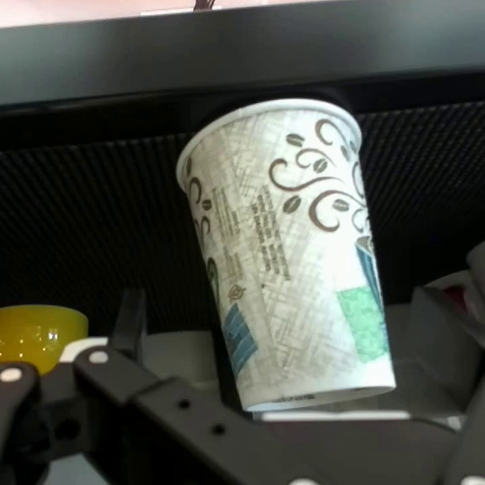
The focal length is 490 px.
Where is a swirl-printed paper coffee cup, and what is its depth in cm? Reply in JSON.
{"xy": [269, 164], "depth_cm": 18.8}
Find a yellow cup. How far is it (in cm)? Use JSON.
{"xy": [23, 332], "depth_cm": 37.3}
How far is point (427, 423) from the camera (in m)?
0.09
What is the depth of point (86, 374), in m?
0.11
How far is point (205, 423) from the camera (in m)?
0.09
